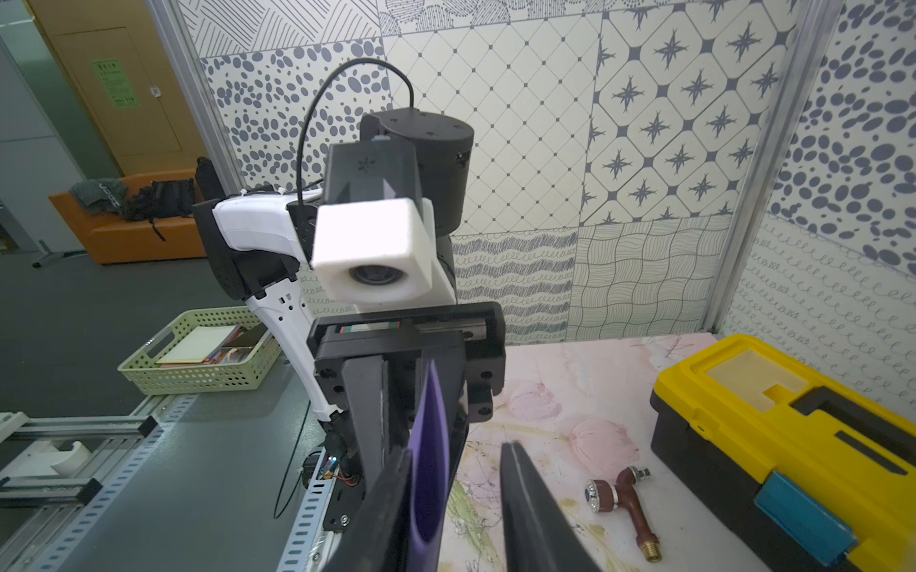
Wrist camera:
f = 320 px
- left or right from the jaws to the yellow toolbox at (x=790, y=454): right
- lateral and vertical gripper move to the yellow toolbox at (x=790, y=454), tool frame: right 35.5 cm / down 21.9 cm
